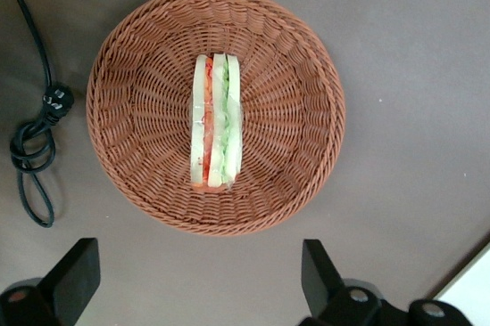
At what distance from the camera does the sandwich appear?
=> Roughly 355 mm.
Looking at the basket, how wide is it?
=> Roughly 291 mm.
